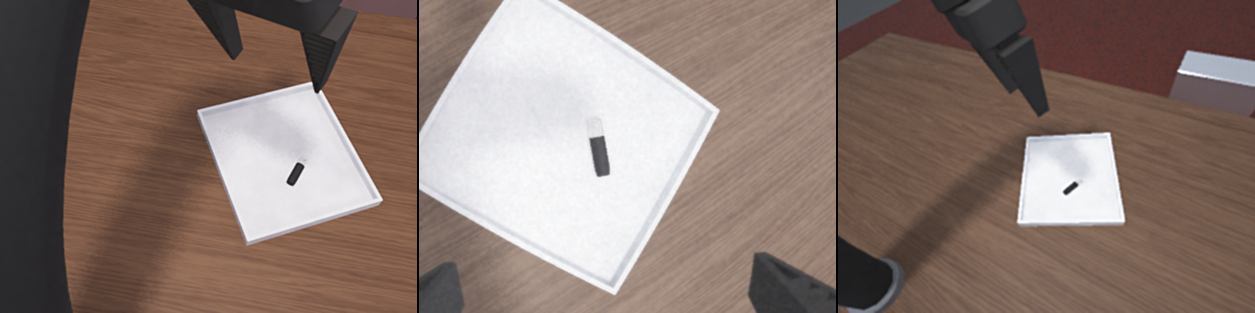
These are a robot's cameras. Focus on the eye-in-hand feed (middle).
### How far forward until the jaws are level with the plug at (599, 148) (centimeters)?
Still 21.7 centimeters.

